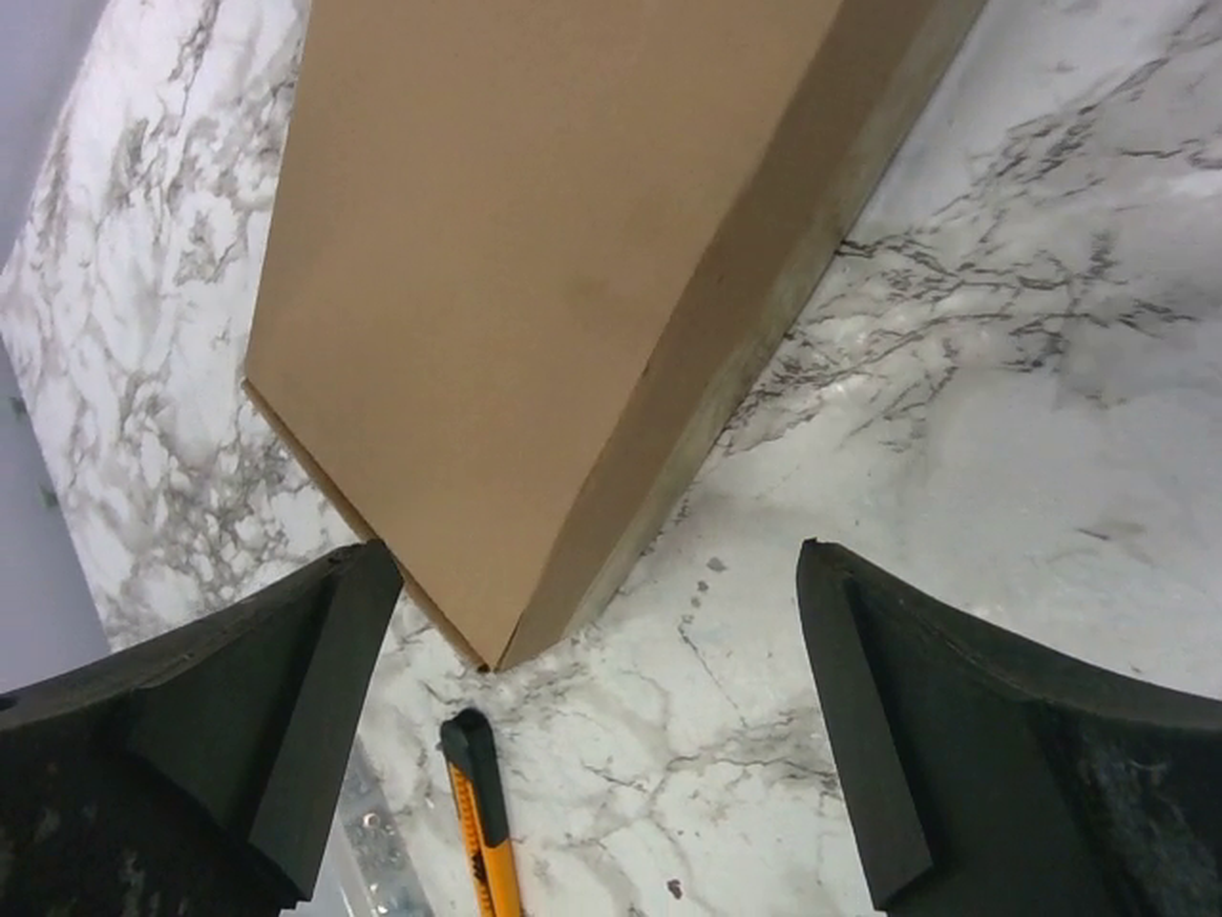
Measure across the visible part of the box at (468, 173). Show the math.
True size ≈ 18.9 cm
Opposite edges: (303, 74), (768, 353)
Size in the image = √((768 - 303)² + (353 - 74)²) = 542 px
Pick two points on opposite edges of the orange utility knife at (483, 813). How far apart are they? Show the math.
True size ≈ 2.5 cm
Opposite edges: (460, 818), (505, 810)
Size in the image = √((505 - 460)² + (818 - 810)²) = 46 px
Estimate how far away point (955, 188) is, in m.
0.201
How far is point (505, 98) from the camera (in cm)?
20.7
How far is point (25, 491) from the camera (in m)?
0.780
